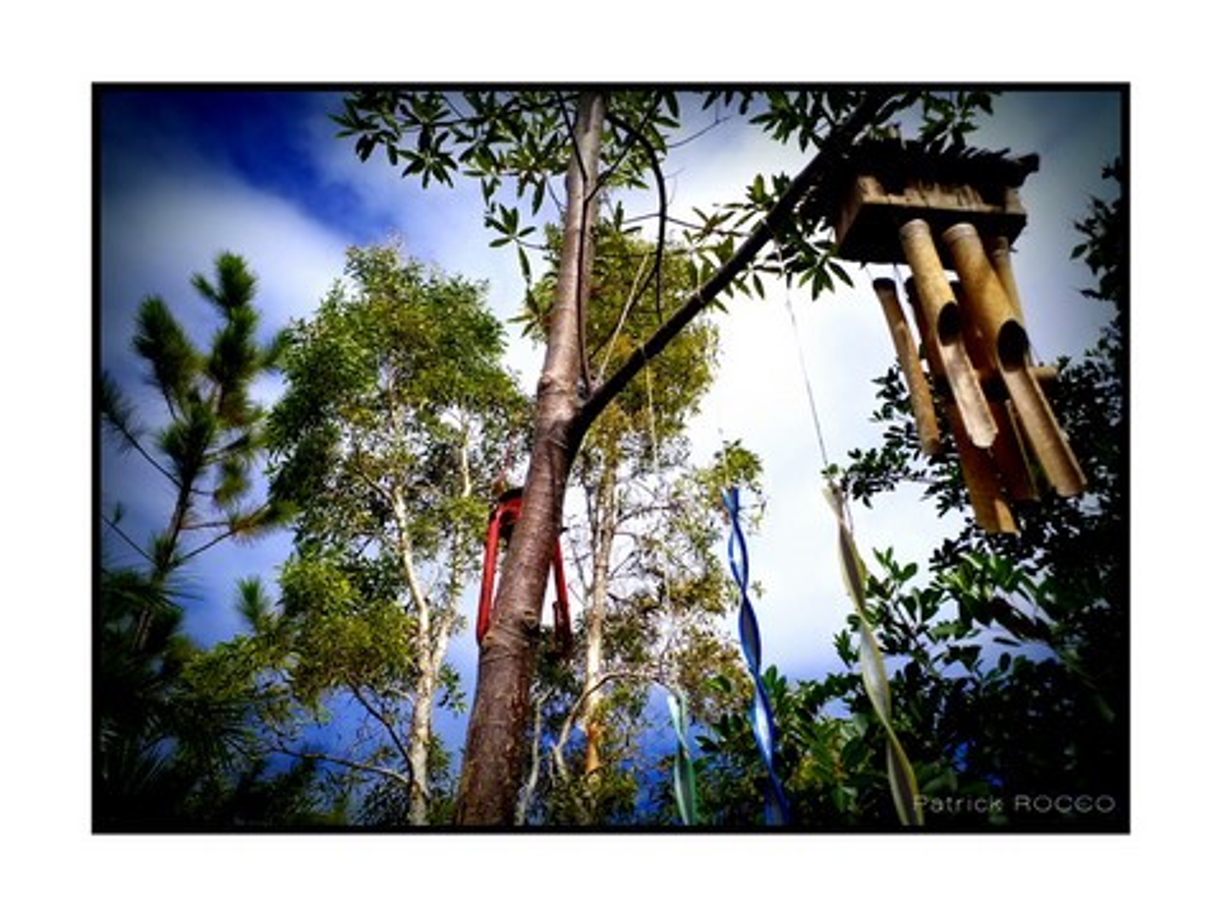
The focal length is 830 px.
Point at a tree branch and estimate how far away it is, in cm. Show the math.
Location: (737, 258)
Endpoints: (574, 441), (887, 92)
Span in pixels = sqrt((887 - 574)^2 + (441 - 92)^2) = 469 px
Real span ≈ 85.0 cm
Distance from the camera = focal length * real span / span in pixels = 830 * 85.0 / 469 = 150.4 cm
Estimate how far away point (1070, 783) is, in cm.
149.3
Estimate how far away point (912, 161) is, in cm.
145.2
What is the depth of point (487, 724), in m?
1.371
